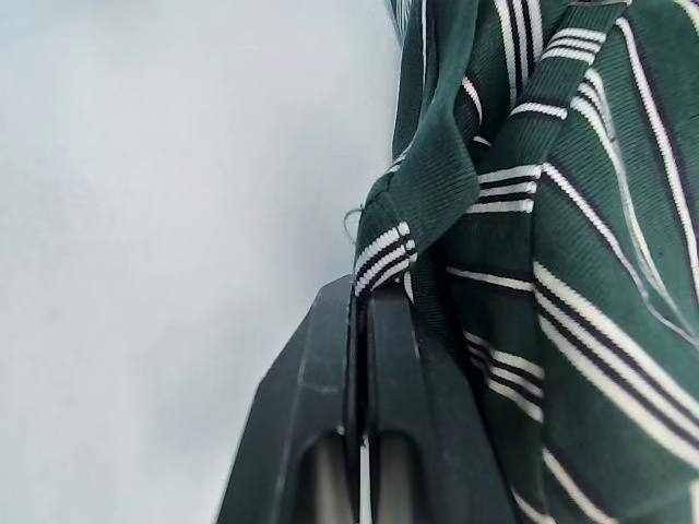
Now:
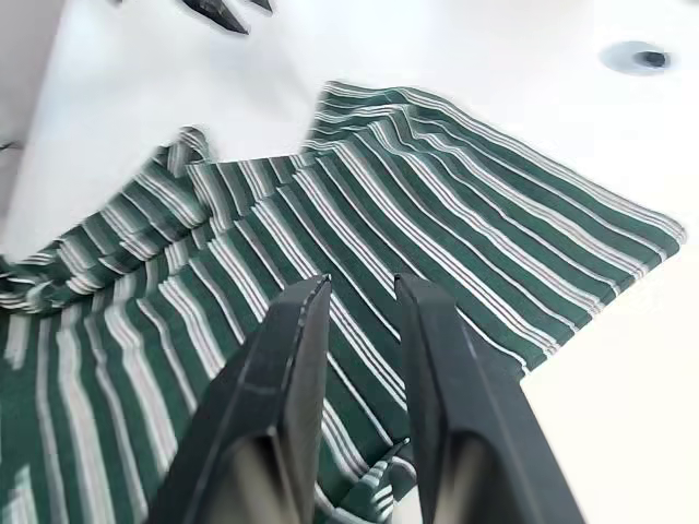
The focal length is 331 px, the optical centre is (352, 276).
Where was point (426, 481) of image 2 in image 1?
on the gripper
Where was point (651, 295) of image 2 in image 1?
out of view
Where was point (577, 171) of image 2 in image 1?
out of view
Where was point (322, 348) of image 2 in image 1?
on the gripper
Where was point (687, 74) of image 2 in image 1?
out of view
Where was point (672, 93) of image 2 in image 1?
out of view
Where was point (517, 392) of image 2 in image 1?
on the gripper
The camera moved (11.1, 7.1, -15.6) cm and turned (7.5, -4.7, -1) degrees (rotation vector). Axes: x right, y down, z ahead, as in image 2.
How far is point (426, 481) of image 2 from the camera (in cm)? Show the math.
In image 1: it moves with the camera, so can't triangulate
Depth by eye ≈ 6.6 cm
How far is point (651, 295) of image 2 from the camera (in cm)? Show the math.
In image 1: out of view, so can't triangulate
Depth by eye ≈ 18.2 cm
